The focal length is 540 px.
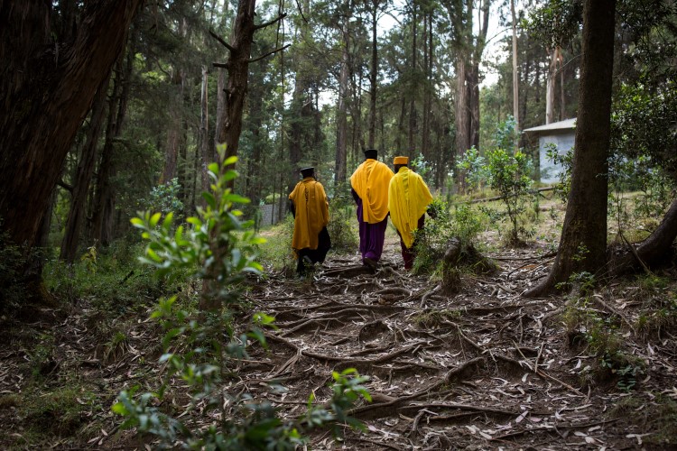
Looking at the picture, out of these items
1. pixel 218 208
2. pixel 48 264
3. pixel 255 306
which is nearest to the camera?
pixel 218 208

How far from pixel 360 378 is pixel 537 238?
8.96m

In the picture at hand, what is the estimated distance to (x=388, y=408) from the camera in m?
4.40

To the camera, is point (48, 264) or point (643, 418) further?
point (48, 264)

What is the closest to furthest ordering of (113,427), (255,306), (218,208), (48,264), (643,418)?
1. (218,208)
2. (643,418)
3. (113,427)
4. (255,306)
5. (48,264)

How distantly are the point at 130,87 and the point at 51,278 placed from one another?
6411 mm

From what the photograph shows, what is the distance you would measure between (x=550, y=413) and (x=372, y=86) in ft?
37.1

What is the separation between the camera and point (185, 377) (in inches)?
80.4

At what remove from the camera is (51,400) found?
15.0 feet

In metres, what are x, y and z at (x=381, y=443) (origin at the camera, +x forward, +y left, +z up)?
(3.90, -0.31, -1.59)

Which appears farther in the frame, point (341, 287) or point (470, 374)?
point (341, 287)

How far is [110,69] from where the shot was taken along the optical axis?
6523 mm

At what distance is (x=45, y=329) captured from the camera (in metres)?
6.08

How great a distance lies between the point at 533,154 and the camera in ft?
85.1

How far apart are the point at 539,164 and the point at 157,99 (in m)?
16.0

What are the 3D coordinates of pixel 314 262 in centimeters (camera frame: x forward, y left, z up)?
(927, 41, -65)

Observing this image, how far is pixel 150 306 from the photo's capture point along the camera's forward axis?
7.02 meters

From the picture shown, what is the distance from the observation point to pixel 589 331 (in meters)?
4.77

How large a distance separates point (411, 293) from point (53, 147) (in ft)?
15.8

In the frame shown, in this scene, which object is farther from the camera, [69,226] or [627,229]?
[69,226]

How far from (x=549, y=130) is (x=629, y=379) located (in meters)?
19.9

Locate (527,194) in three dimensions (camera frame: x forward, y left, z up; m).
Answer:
(10.03, -3.54, 0.58)

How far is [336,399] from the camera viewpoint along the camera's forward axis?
6.72 feet
